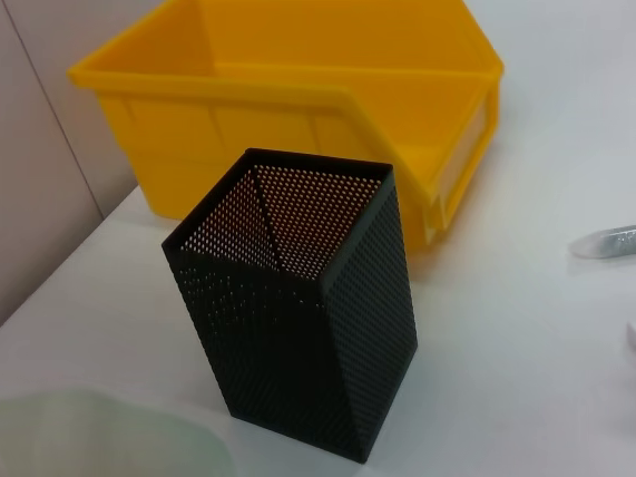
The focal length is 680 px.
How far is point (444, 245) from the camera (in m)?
0.390
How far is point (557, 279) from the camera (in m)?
0.352
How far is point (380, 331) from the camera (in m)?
0.287
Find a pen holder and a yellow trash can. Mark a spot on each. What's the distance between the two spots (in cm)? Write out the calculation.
Pen holder: at (287, 259), depth ~ 34.0 cm
Yellow trash can: at (362, 67), depth ~ 45.1 cm
Offset in the image plane ~ 13.1 cm
Depth offset = 45.1 - 34.0 = 11.1 cm
Distance = sqrt(offset in the image plane**2 + depth offset**2) = sqrt(13.1**2 + 11.1**2) = 17.2 cm
